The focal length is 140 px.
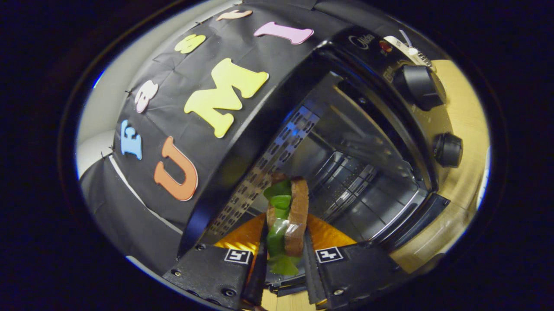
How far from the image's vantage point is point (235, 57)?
1.572 ft

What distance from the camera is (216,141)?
559 millimetres

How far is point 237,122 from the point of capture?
0.54 metres

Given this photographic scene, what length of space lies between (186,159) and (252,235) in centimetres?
65.7

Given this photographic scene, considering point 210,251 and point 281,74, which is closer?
point 210,251

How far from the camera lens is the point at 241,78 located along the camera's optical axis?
1.653 ft

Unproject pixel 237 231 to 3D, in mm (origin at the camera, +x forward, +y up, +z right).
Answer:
(96, -68, -33)

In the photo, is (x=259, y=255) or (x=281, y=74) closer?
(x=259, y=255)

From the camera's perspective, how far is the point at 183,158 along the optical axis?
579 millimetres

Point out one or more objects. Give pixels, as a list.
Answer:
- electric oven [346, 172]

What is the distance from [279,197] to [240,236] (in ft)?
0.16

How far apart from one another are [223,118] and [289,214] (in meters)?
0.56

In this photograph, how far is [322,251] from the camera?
0.06 m

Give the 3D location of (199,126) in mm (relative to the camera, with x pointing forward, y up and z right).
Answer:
(547, 167, -362)

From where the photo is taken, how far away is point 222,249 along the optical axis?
64 mm

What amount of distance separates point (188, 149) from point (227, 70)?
472 millimetres

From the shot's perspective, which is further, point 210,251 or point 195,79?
point 195,79

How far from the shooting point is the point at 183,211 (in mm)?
628
